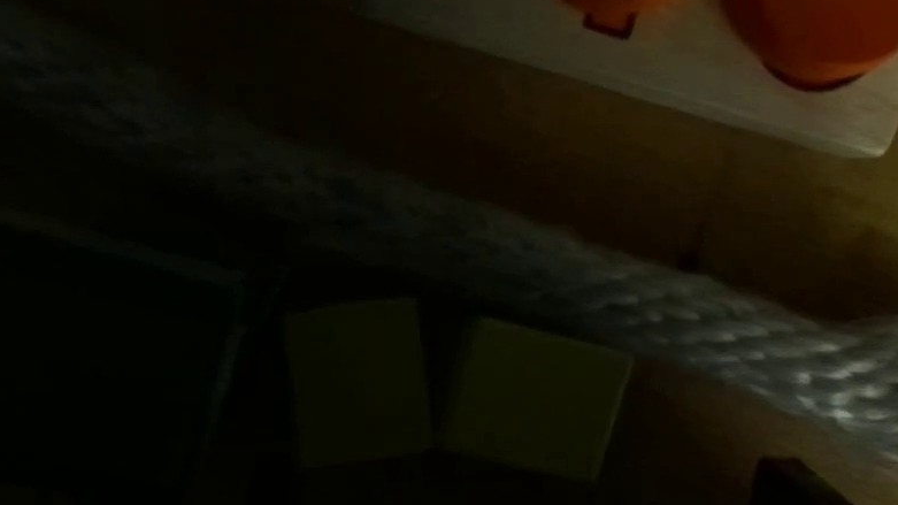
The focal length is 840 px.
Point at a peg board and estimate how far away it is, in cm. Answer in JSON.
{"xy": [847, 129], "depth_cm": 16.3}
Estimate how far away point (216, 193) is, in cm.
16.3
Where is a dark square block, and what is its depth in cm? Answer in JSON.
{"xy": [84, 364], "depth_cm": 12.2}
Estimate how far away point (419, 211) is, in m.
0.16
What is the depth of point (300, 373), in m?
0.17
